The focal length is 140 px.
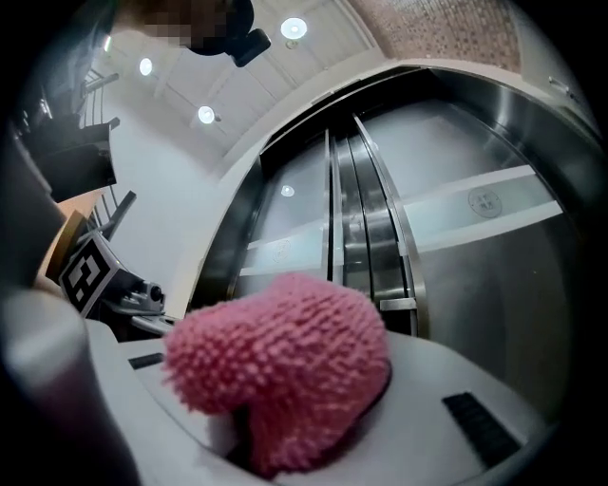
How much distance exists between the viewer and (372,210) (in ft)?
1.652

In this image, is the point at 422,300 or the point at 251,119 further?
the point at 251,119

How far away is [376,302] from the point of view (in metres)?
0.365

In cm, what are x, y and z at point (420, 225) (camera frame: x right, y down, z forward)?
(36.4, -5.9, 38.6)

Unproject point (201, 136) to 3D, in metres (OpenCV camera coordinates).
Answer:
(-2.767, -2.845, 2.736)

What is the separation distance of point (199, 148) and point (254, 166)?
3139 mm

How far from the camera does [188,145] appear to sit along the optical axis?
2.464 metres

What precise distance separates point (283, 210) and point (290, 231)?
0.208 m

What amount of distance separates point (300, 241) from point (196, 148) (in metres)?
4.104

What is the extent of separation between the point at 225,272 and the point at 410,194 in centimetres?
109.0

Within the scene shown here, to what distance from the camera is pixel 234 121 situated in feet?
8.853

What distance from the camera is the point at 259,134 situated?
8.731 ft

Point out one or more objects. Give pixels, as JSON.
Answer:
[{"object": "cloth", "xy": [284, 371]}]

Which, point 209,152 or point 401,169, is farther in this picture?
point 209,152

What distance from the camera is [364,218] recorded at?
20.13 inches

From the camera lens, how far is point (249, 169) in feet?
3.873

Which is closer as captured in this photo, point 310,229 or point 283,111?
point 310,229

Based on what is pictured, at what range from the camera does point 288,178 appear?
42.02 inches
